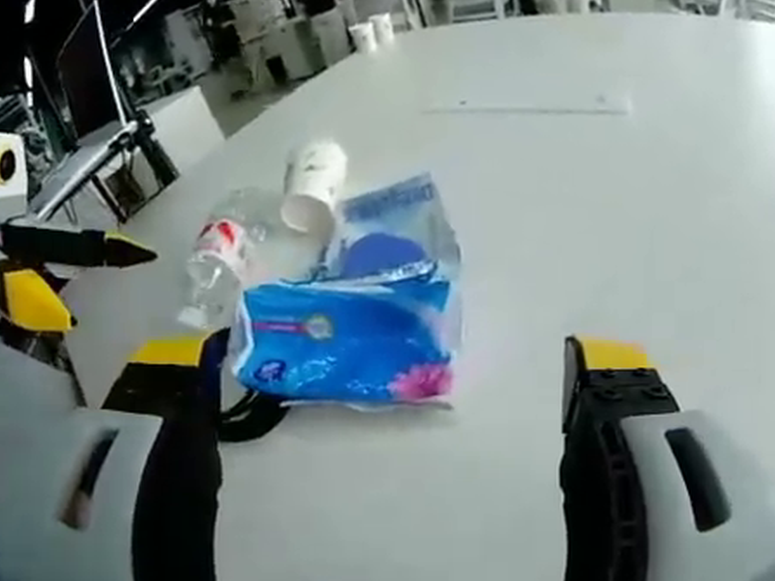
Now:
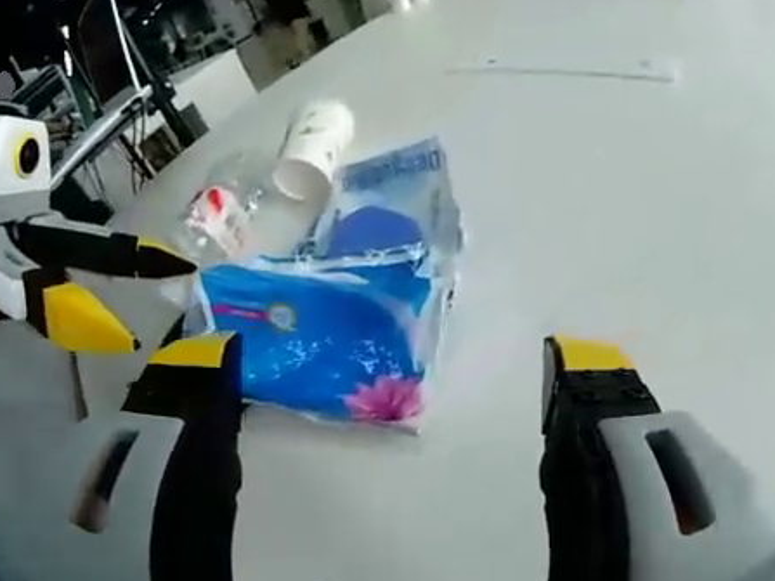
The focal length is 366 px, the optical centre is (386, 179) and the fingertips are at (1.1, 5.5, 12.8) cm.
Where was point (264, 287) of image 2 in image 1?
[302, 302]
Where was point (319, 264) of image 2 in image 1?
[339, 283]
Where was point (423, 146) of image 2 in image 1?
[416, 181]
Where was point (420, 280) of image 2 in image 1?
[439, 284]
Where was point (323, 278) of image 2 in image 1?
[355, 291]
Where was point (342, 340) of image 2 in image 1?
[377, 341]
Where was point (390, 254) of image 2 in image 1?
[405, 270]
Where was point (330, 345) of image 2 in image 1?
[367, 346]
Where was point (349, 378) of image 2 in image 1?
[389, 371]
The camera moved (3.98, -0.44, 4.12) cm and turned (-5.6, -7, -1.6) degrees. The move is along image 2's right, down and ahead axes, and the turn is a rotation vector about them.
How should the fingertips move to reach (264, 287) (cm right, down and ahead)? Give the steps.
Match in image 1: (302, 302)
Lens distortion: small
Corrected for the turn = (302, 302) rotated by (5.6, 7, 1.6) degrees = (347, 260)
Disparity in x = 347 - 264 = 83 px
Pixels from centre = 347 - 386 = -39 px
Depth = (focal length * move right - pixels from centre * move ahead) / disparity = (366 * 3.98 - (-39) * 4.12) / 83 = (1456.68 - (-160.68)) / 83 = 1617.36 / 83 = 19.5 cm
Right of the camera: about -7.0 cm
Down from the camera: about 6.1 cm
Offset = (right, down, depth) - fingertips = (-7.0, 6.1, 19.5) - (1.1, 5.5, 12.8) = (-8.1, 0.6, 6.7) cm
Between the fingers? no
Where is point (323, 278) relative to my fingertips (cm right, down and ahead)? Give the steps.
Match in image 1: (355, 291)
Lens distortion: small
Corrected for the turn = (355, 291) rotated by (5.6, 7, 1.6) degrees = (397, 252)
Disparity in x = 397 - 323 = 74 px
Pixels from centre = 397 - 386 = 11 px
Depth = (focal length * move right - pixels from centre * move ahead) / disparity = (366 * 3.98 - 11 * 4.12) / 74 = (1456.68 - 45.32) / 74 = 1411.36 / 74 = 19.1 cm
Right of the camera: about -3.4 cm
Down from the camera: about 5.3 cm
Offset = (right, down, depth) - fingertips = (-3.4, 5.3, 19.1) - (1.1, 5.5, 12.8) = (-4.5, -0.2, 6.3) cm
Between the fingers? no
